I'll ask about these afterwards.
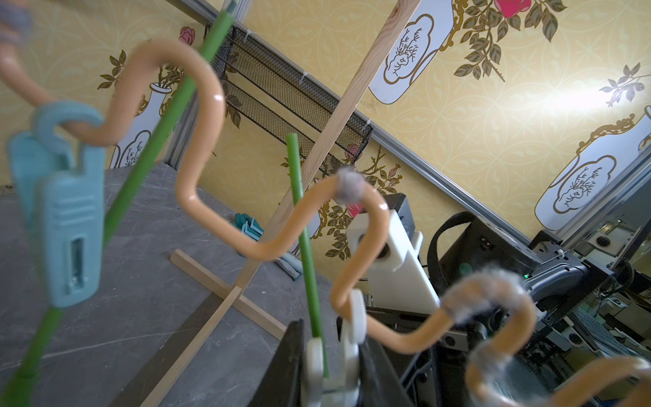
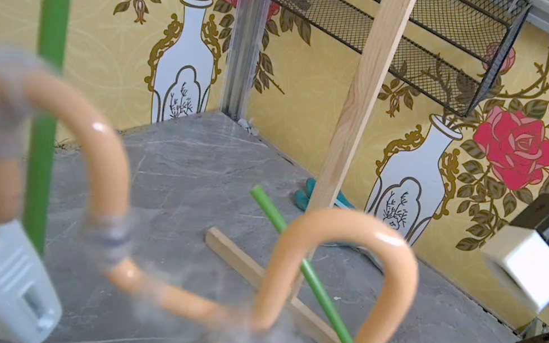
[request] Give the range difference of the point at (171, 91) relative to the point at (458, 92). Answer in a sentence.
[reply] Along the optical axis, the point at (171, 91) is offset behind the point at (458, 92) by 199 mm.
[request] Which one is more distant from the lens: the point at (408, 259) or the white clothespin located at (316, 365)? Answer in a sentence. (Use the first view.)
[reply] As for the point at (408, 259) and the white clothespin located at (316, 365), the farther away is the point at (408, 259).
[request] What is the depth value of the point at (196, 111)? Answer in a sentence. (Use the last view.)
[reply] From the look of it, the point at (196, 111) is 836 mm from the camera.
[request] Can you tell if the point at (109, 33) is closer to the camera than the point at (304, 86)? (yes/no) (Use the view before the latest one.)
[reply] Yes.
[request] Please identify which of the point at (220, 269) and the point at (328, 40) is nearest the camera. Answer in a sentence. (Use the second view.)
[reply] Looking at the point at (220, 269) and the point at (328, 40), what sits nearer the lens is the point at (220, 269).
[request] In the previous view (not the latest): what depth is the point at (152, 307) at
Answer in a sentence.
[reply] The range from the camera to the point at (152, 307) is 369 mm.
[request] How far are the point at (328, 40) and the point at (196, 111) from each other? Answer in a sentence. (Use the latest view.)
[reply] Measured in 3D, the distance from the point at (328, 40) to the point at (196, 111) is 304 mm.
